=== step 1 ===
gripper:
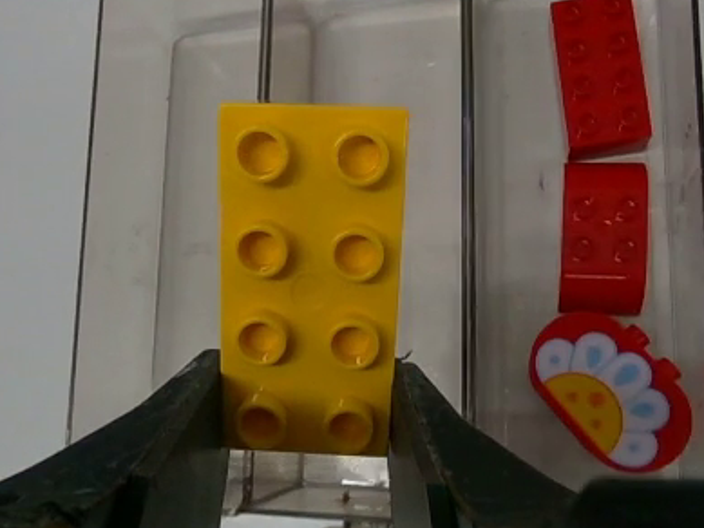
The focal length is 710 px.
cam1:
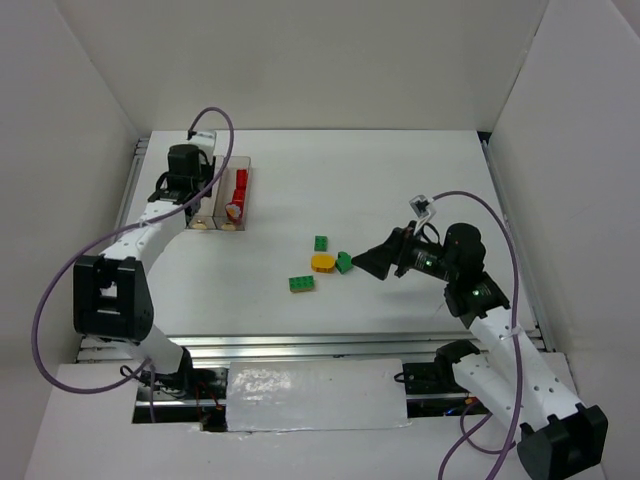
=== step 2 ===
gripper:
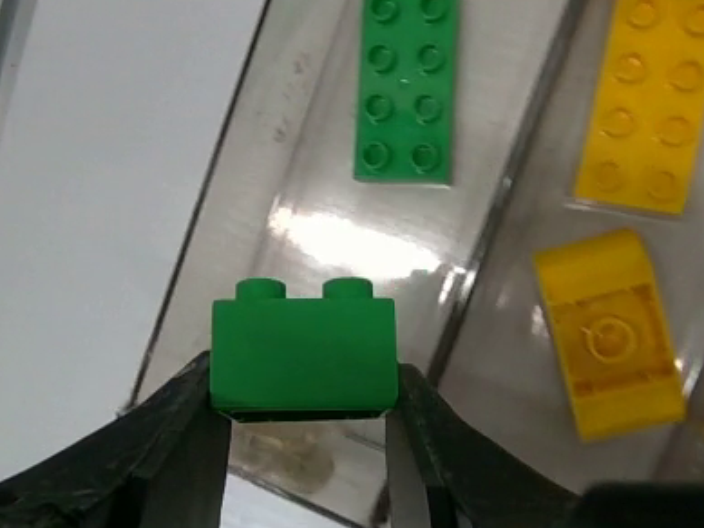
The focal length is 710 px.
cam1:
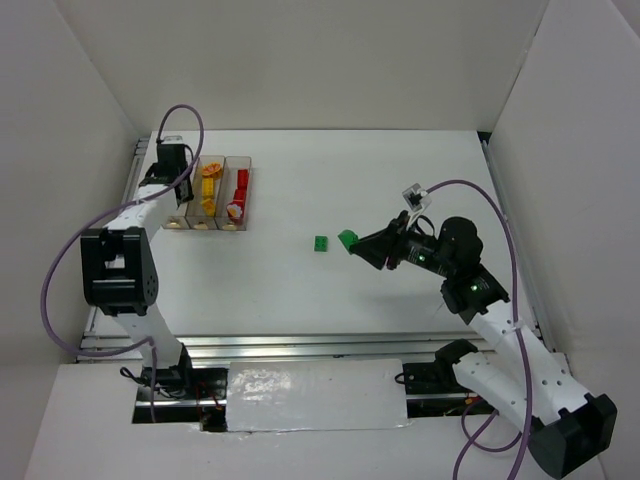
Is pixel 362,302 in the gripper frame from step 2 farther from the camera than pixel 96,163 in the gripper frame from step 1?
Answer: no
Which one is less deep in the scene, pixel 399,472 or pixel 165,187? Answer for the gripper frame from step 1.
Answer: pixel 399,472
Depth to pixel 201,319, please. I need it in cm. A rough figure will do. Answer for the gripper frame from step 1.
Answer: 34 cm
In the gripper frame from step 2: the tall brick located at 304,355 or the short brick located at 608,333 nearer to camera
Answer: the tall brick
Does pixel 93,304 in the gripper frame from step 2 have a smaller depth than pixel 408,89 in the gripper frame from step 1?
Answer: yes
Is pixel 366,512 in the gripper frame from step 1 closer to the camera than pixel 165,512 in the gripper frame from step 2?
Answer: no
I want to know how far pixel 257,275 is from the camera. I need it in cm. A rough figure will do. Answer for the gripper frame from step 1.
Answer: 12 cm
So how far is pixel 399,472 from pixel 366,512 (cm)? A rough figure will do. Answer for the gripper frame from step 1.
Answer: 15 cm
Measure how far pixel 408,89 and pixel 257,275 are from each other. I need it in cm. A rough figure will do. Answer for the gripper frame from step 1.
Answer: 23 cm
